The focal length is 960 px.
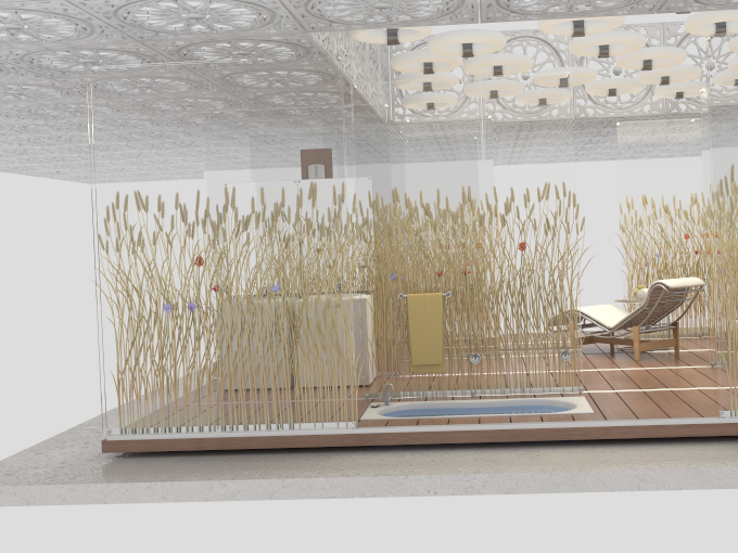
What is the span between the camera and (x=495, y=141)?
25.5 ft

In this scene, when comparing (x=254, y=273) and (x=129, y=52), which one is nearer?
(x=254, y=273)

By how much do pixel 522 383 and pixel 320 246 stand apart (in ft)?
7.28

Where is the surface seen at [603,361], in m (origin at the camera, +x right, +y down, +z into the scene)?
(2.36, 0.86, 9.57)

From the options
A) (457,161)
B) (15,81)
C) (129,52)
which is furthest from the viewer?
(15,81)

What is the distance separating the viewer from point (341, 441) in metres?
6.76

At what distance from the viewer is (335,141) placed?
666cm

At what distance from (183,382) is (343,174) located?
6.04 feet

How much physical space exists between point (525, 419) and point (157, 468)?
2.54 metres

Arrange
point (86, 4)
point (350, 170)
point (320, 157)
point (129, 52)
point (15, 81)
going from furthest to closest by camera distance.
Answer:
point (350, 170), point (15, 81), point (129, 52), point (320, 157), point (86, 4)

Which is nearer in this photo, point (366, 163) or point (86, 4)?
point (86, 4)

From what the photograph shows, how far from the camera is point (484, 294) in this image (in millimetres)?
7825

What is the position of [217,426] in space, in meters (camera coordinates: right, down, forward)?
(-1.06, 1.05, 6.84)

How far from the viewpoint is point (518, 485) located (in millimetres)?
5932

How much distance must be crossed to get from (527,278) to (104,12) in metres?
3.78

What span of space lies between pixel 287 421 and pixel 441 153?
2544 mm

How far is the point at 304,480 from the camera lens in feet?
20.0

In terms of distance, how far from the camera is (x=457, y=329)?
7.86 meters

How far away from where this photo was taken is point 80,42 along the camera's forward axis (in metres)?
6.92

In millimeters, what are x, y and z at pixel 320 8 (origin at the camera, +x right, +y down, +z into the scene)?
(-305, -1702, 6091)

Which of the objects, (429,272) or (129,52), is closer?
(129,52)

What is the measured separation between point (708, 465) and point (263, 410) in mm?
2992

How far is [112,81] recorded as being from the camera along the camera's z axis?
684 centimetres
